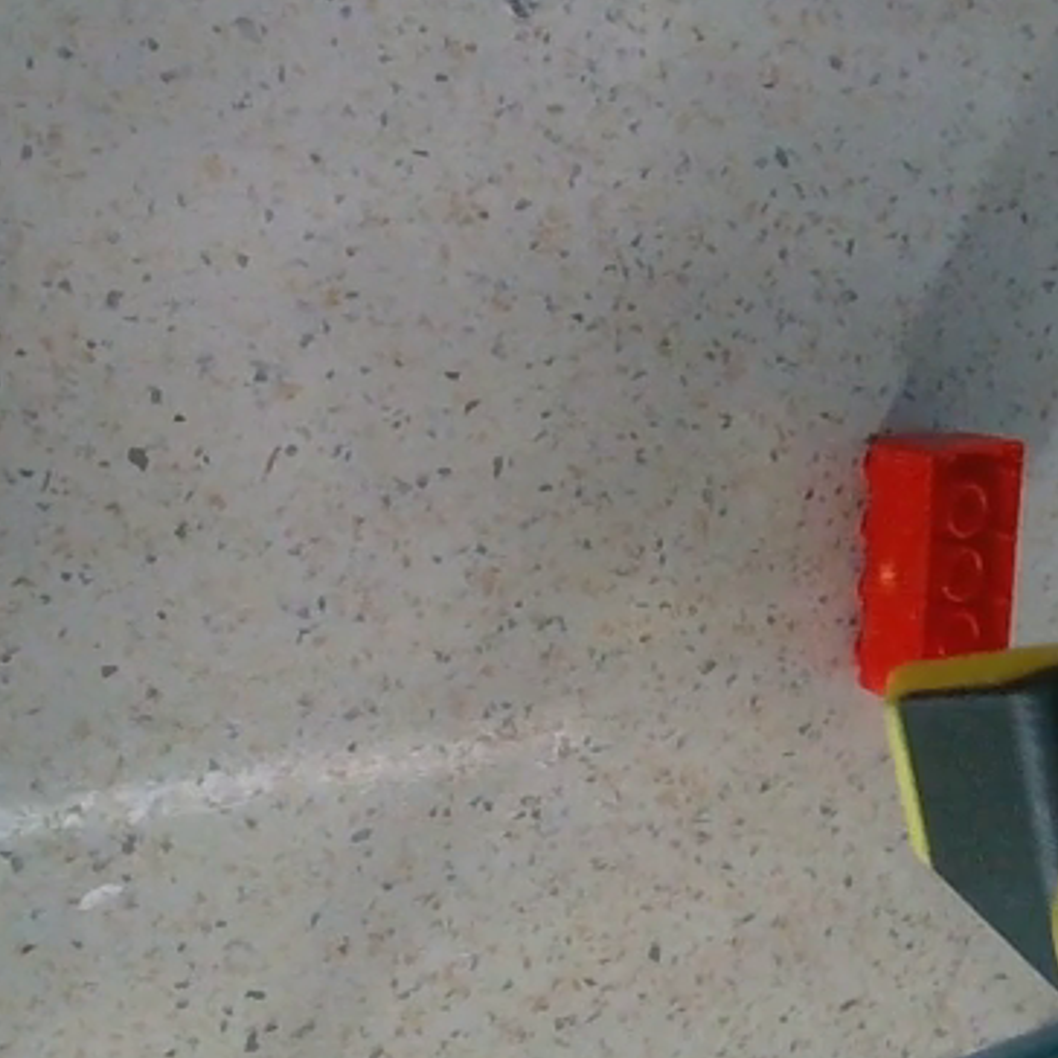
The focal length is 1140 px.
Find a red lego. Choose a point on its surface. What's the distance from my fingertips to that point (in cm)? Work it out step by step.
Where the fingertips would meet: pixel (491, 870), depth ≈ 9.3 cm
Red lego: pixel (937, 486), depth ≈ 26.4 cm
Forward = object depth − fingertip depth = 26.4 − 9.3 = 17.1 cm
Right of the fingertips ≈ 10.7 cm
Down from the fingertips ≈ -2.7 cm
Distance = √(forward² + right² + down²) = √(17.1² + 10.7² + (-2.7)²) = 20.4 cm
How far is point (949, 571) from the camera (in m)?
0.27
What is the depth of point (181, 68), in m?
0.20
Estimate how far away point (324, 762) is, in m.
0.23
